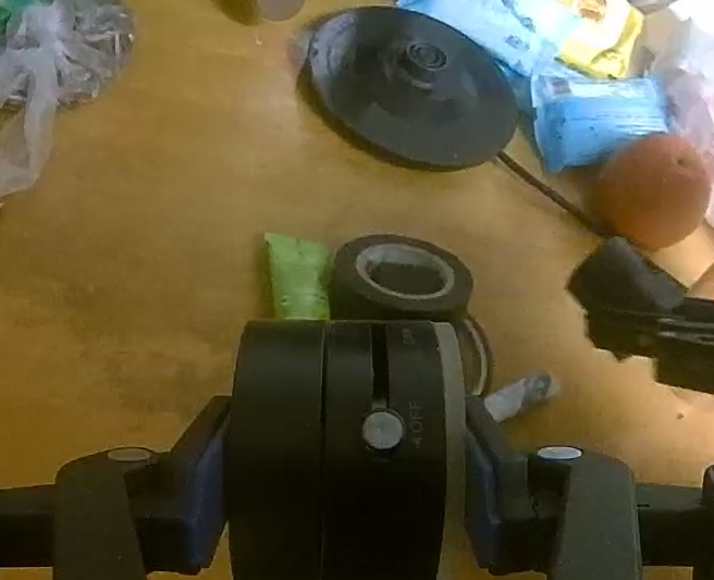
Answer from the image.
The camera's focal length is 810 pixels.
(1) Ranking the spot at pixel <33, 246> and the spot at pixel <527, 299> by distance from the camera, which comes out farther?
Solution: The spot at pixel <527, 299> lies farther out.
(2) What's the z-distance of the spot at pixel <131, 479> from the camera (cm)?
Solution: Its depth is about 10.0 cm.
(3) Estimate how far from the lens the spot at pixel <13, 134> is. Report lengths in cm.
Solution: 41.3 cm.
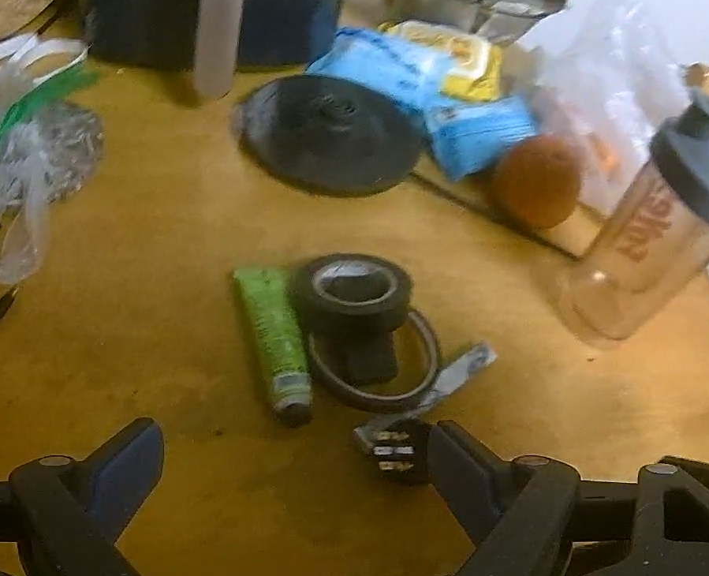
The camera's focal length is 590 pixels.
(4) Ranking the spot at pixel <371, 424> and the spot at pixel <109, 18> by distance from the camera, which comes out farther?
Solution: The spot at pixel <109, 18> lies farther out.
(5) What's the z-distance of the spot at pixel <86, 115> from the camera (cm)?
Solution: Its depth is about 42.4 cm.
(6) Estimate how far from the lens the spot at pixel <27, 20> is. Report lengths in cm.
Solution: 49.4 cm.
